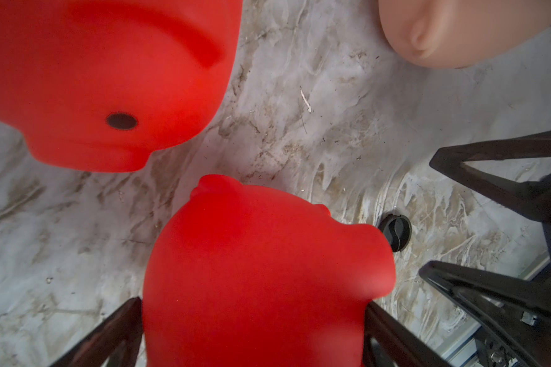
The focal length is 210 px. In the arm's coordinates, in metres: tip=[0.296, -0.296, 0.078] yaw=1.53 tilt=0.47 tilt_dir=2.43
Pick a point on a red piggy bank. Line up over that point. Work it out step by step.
Red piggy bank: pixel (264, 278)
Where the gripper would land: (249, 306)
Gap right in the picture: about 0.000 m
Gap up in the picture: about 0.023 m
Picture right, in the arm's axes = (cos(yaw), sin(yaw)) = (cos(1.53), sin(1.53)) = (0.041, 0.999)
Picture up, in the arm's axes = (-sin(yaw), cos(yaw)) = (-0.999, 0.041)
Move = gap right * picture right + gap up * picture up = 0.000 * (0.041, 0.999) + 0.023 * (-0.999, 0.041) = (-0.023, 0.001) m
Goal = tip + move = (0.296, -0.296) + (-0.023, 0.001) = (0.273, -0.295) m
Length of the move = sqrt((-0.023)^2 + 0.001^2) = 0.023 m
Already lined up (within 0.02 m)? 0.023 >= 0.02, so no
